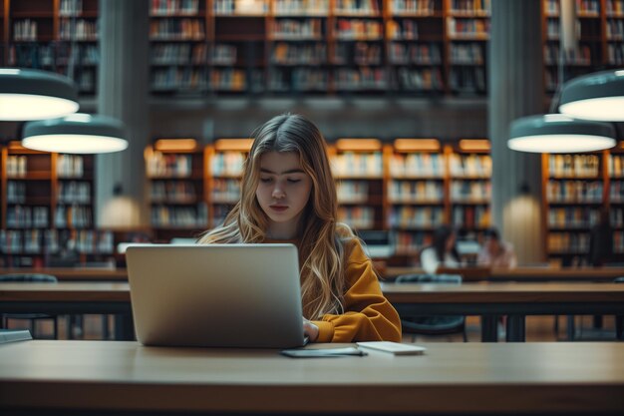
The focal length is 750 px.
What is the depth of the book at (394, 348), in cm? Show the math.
Endpoints: (356, 343), (424, 352)
Real span ≈ 12.6 cm
Span in pixels = √((424 − 356)² + (352 − 343)²) = 69 px
Depth = focal length × real span / span in pixels = 750 × 12.6 / 69 = 137.0 cm
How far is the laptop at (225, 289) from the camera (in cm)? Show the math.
Endpoints: (129, 296), (301, 296)
Real span ≈ 32.3 cm
Span in pixels = 301 − 129 = 172 px
Depth = focal length × real span / span in pixels = 750 × 32.3 / 172 = 140.8 cm
